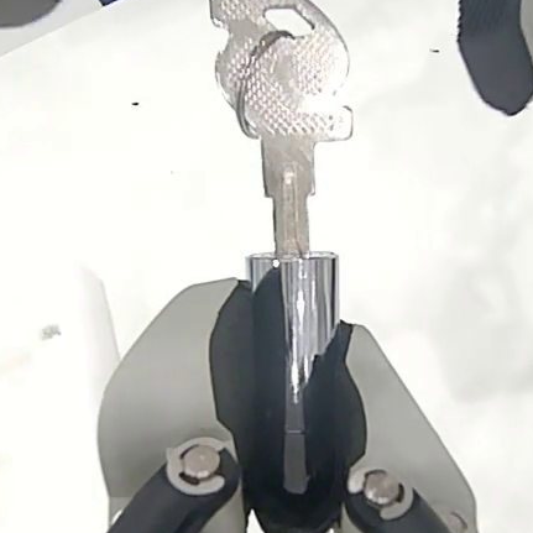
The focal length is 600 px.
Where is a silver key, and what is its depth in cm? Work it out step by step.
Pixel: (282, 68)
Edge pixels: (240, 124), (350, 115)
Size in the image = sqrt((350 - 240)^2 + (124 - 115)^2) = 110 px
Real size ≈ 2.2 cm
Distance = focal length * real size / size in the image = 600 * 2.2 / 110 = 12.0 cm
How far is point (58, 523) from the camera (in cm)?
35.7
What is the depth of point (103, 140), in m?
0.51
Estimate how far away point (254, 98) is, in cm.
11.7
